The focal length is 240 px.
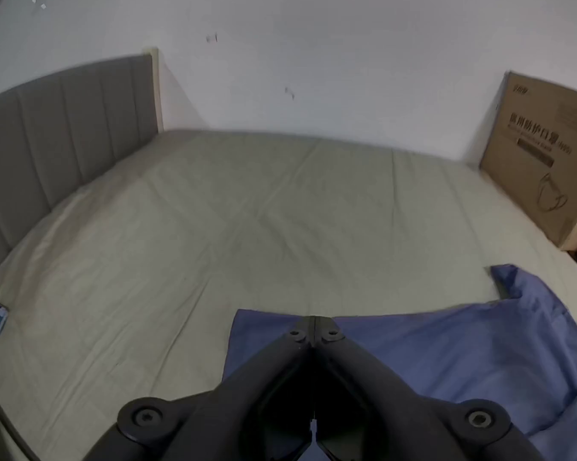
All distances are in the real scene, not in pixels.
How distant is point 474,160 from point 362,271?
0.993m

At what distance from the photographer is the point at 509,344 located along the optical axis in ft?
0.798

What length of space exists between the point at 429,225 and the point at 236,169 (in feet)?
1.674

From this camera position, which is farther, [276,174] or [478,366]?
[276,174]

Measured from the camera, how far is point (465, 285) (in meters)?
0.348

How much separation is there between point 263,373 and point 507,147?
3.809ft

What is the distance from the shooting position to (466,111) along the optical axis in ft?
2.490

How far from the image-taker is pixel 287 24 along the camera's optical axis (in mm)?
672

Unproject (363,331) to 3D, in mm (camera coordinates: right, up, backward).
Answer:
(96, -136, -294)

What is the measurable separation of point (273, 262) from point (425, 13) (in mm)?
1011

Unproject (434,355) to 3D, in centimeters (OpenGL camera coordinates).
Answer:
(18.4, -16.9, -25.1)

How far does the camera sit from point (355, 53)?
2.339 ft

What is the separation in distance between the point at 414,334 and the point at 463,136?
3.254 ft

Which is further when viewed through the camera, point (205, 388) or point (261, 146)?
point (261, 146)

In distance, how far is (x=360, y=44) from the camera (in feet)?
2.244

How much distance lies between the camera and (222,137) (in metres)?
0.865

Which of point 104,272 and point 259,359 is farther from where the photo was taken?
point 104,272

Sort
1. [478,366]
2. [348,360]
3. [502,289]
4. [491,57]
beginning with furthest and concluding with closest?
[491,57], [502,289], [478,366], [348,360]

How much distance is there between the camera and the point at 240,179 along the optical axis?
1.962 feet

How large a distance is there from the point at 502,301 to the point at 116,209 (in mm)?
818

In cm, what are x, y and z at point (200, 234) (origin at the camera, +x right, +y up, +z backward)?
(-16.3, -0.8, -43.0)

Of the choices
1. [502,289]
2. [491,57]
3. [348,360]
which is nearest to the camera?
[348,360]

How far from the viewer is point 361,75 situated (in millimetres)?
761
